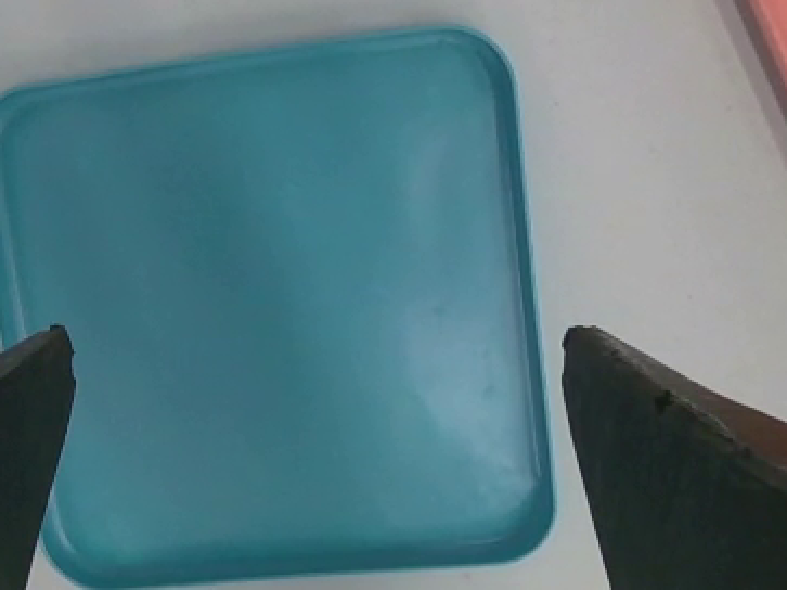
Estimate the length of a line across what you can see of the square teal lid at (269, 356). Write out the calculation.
Actual size ≈ 19.0 cm
Opposite edges: (238, 55), (292, 573)
Apparent size = √((292 - 238)² + (573 - 55)²) = 521 px
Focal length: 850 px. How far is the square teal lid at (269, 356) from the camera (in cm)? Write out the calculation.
Distance from the camera = focal length · actual size / apparent size = 850 · 19.0 / 521 = 31.0 cm
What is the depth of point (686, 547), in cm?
9.9
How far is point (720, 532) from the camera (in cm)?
9.1
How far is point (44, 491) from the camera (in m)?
0.14
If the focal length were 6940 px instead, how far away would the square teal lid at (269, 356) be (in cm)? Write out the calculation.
Distance from the camera = focal length · actual size / apparent size = 6940 · 19.0 / 521 = 253.1 cm
